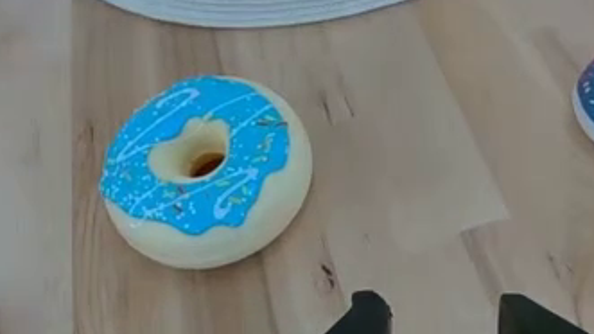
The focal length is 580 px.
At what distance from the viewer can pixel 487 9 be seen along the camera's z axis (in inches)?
10.87

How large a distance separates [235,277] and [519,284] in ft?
0.35

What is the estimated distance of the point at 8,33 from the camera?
35.8 centimetres

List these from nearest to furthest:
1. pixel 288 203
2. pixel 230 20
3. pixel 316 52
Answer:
pixel 288 203 → pixel 316 52 → pixel 230 20

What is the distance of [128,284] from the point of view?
9.52 inches

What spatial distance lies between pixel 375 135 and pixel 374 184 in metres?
0.03

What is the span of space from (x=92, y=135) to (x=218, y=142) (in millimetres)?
82

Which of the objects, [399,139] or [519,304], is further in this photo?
[399,139]

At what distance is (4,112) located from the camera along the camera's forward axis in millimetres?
321

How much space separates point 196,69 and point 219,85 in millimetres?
59

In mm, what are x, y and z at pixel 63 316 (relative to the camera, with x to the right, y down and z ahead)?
(-90, 59, 241)

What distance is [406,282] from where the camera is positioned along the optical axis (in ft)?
0.69

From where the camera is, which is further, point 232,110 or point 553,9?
point 553,9

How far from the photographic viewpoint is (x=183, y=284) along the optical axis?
235mm

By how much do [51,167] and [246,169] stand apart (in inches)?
4.59

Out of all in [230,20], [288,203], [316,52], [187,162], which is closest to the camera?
[288,203]

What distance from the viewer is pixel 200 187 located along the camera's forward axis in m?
0.22

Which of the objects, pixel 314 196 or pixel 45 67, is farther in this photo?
pixel 45 67

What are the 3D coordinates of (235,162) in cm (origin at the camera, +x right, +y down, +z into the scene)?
(-2.2, -0.1, 22.4)

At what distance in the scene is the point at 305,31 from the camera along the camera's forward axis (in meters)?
0.30

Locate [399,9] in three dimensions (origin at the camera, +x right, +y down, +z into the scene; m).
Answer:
(0.051, -0.077, 0.291)

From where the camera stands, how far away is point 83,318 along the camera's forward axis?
238 mm

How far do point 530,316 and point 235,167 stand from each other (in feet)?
0.49
